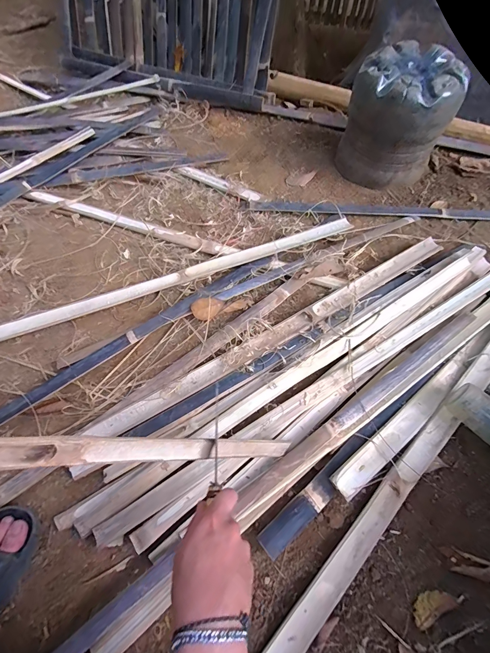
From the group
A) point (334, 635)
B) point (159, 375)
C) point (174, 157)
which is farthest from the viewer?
point (174, 157)

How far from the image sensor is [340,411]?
22.14 inches

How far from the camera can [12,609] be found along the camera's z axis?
46.4 centimetres

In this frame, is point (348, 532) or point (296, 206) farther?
point (296, 206)

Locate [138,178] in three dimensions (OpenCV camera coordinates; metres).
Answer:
(-0.303, -0.420, 0.895)

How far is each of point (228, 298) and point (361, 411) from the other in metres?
0.347

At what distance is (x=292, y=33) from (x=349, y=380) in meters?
1.361

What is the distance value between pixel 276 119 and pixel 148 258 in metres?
0.661

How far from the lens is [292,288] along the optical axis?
0.705 metres

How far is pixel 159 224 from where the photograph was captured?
817 mm

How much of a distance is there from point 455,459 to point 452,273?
381 mm

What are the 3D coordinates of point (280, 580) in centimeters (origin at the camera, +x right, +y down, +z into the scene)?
(5.3, 38.0, 47.2)

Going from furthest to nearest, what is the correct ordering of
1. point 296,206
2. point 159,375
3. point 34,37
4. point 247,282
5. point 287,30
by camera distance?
point 34,37 → point 287,30 → point 296,206 → point 247,282 → point 159,375

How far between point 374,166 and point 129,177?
66.2 cm

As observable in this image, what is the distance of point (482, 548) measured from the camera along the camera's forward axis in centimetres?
45.8

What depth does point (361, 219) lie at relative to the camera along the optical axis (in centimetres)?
81.9

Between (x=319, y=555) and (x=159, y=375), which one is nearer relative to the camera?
(x=319, y=555)

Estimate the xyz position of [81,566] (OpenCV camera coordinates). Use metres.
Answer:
(-0.249, 0.366, 0.482)

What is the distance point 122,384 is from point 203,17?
3.868ft

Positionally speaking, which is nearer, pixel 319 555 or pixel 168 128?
pixel 319 555

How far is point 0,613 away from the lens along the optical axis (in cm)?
45.8

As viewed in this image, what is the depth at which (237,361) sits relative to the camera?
0.606m

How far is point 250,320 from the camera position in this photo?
2.154ft
